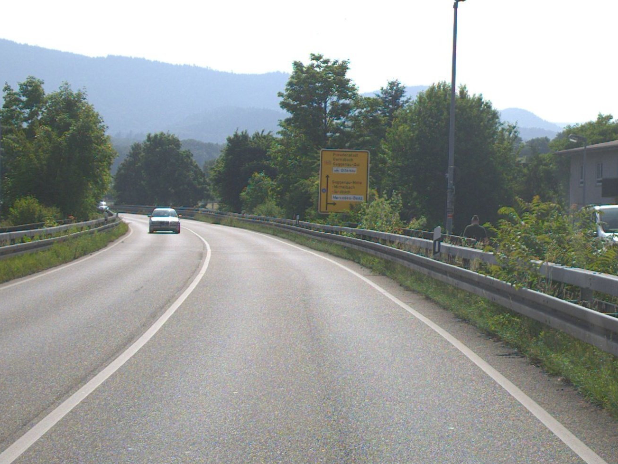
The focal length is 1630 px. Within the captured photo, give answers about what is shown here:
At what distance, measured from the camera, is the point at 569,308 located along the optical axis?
15316 millimetres

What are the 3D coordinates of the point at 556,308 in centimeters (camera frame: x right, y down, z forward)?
(249, 76, 1628)

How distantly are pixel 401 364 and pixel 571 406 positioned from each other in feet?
11.1

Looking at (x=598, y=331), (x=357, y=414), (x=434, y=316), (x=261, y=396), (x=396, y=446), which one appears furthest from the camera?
(x=434, y=316)

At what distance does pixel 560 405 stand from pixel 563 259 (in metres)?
5.49

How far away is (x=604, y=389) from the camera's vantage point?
40.6ft

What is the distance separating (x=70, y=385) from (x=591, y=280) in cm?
526

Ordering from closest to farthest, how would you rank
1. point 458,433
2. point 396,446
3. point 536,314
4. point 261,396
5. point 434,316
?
point 396,446 → point 458,433 → point 261,396 → point 536,314 → point 434,316

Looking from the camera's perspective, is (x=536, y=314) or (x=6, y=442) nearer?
(x=6, y=442)

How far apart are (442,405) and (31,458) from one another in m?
3.72

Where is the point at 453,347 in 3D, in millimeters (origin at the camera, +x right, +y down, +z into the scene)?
(1542, 1225, 17339)

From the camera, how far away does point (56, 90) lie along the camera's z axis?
7679cm

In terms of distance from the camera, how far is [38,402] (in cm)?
1269

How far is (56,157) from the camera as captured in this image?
71.6 metres

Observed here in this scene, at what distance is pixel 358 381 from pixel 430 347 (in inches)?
135

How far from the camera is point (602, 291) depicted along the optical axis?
15797 mm

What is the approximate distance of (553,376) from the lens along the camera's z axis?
1459 centimetres

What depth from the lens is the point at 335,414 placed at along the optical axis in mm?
12042

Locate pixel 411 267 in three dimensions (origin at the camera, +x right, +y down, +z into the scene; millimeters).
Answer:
(2242, 770, 35495)

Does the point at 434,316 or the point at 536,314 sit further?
the point at 434,316

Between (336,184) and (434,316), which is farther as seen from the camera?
(336,184)

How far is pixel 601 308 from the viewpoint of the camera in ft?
51.5

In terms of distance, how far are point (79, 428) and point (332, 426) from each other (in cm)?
174
